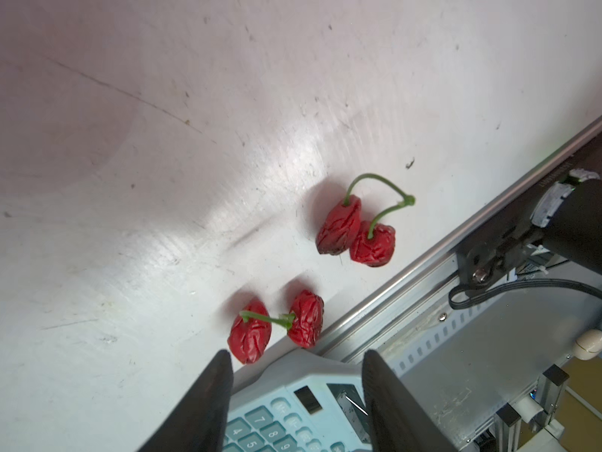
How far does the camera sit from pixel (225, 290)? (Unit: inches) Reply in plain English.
Pixel (225, 290) has a depth from the camera of 5.6in.
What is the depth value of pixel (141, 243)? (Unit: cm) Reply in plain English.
The estimated depth of pixel (141, 243) from the camera is 11.4cm.
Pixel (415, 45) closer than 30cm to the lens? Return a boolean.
True
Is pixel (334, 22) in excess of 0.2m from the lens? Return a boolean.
False
